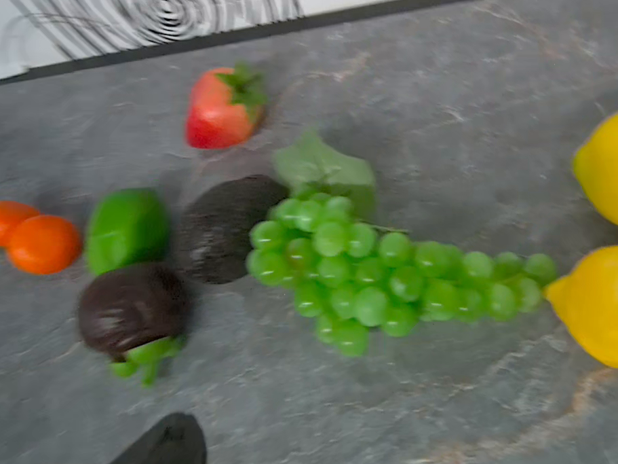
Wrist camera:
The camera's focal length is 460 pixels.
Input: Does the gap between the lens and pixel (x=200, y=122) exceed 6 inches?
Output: Yep.
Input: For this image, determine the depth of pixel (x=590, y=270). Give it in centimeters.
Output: About 20.3 centimeters.
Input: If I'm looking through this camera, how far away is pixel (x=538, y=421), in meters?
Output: About 0.232 meters.
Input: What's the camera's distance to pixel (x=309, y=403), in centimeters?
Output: About 29.7 centimeters.
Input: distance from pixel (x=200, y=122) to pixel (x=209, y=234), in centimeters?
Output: About 10.8 centimeters.
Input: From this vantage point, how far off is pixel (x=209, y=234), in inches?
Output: About 12.2 inches.
